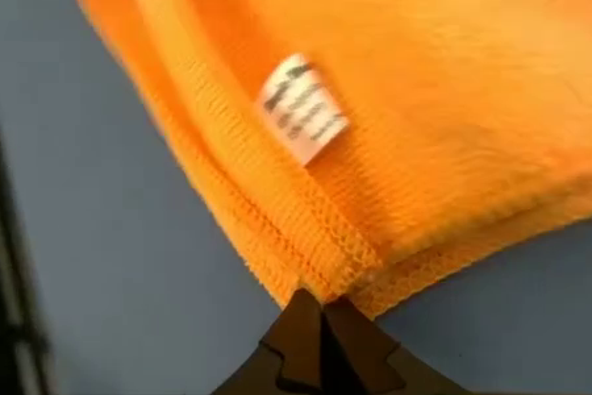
1. For the log: distance between the towel at x=480, y=145 and the white label at x=305, y=107? Report lengths in centimeters.
4.1 cm
2. How wide should I open the fingers to get around the white label? Report lengths in centimeters.
1.6 cm
